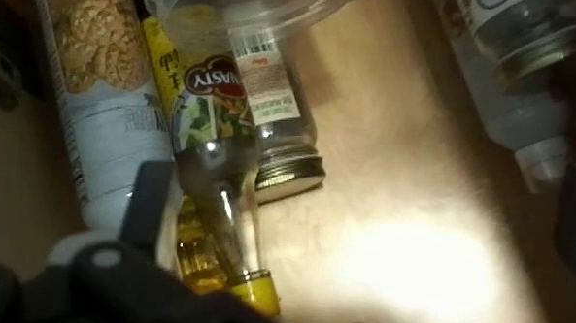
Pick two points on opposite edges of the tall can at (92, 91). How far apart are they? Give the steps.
Actual span ≈ 5.5 cm
Opposite edges: (56, 100), (152, 78)
Span in the image = √((152 - 56)² + (100 - 78)²) = 98 px
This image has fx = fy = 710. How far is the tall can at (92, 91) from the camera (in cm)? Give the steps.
Depth = focal length · actual span / span in the image = 710 · 5.5 / 98 = 39.8 cm
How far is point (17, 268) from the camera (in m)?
0.325
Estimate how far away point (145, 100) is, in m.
0.394
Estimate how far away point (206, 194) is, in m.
0.435
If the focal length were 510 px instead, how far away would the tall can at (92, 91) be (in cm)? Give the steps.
Depth = focal length · actual span / span in the image = 510 · 5.5 / 98 = 28.6 cm
